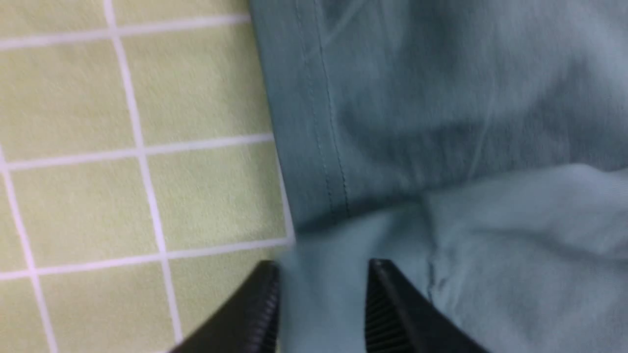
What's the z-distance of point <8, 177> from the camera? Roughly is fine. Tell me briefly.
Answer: Measured from the camera, point <8, 177> is 0.15 metres away.
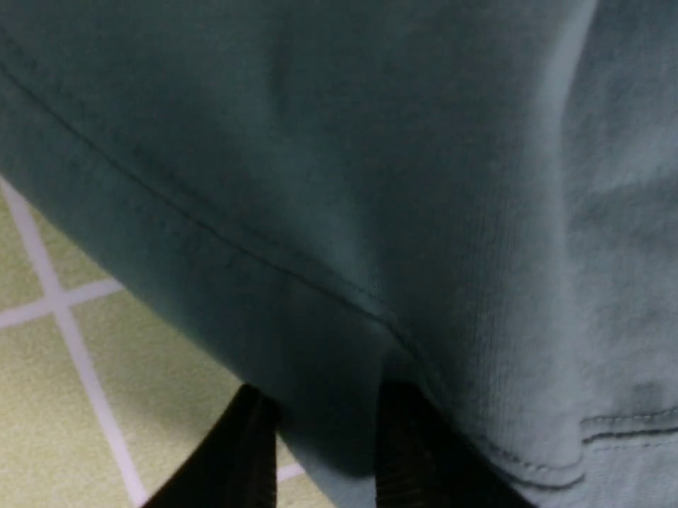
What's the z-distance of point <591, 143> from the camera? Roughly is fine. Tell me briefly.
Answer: Measured from the camera, point <591, 143> is 0.12 metres away.
